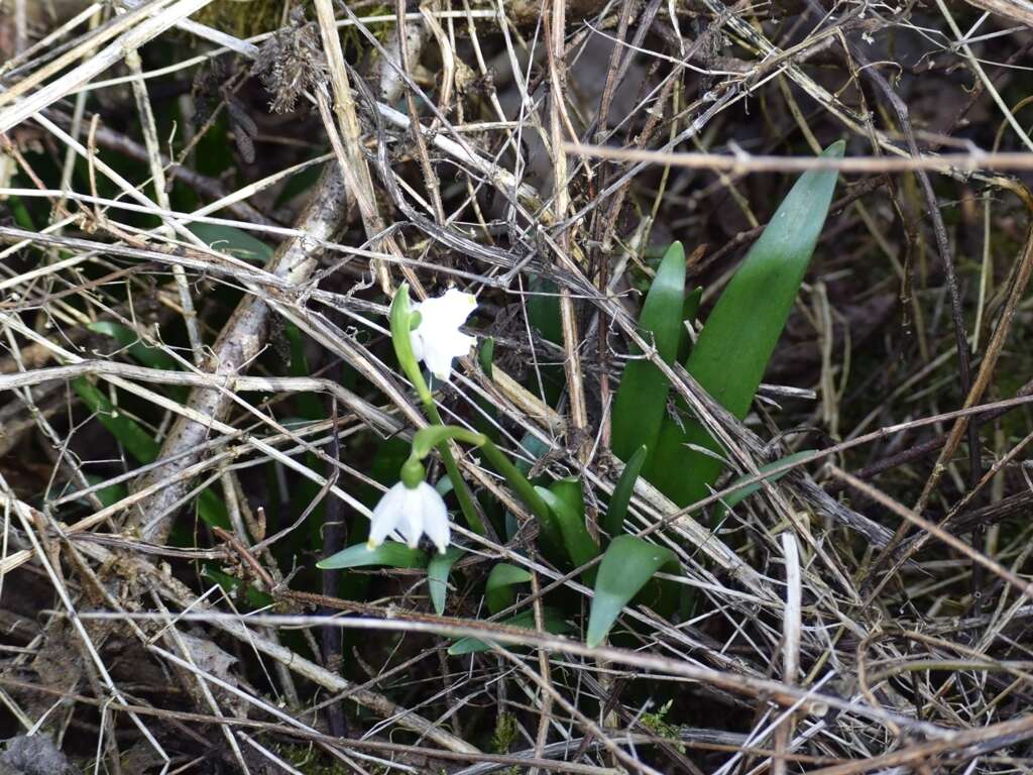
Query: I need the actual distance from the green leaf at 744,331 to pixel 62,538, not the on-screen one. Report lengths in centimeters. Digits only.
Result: 20.4
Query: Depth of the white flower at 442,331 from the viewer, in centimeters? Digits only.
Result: 37.4
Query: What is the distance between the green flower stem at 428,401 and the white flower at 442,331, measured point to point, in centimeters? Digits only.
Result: 2.0
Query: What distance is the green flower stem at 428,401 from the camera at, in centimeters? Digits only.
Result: 38.0
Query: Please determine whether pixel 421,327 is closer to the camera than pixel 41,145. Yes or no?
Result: yes
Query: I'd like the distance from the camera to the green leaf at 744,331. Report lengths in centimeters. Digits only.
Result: 41.9
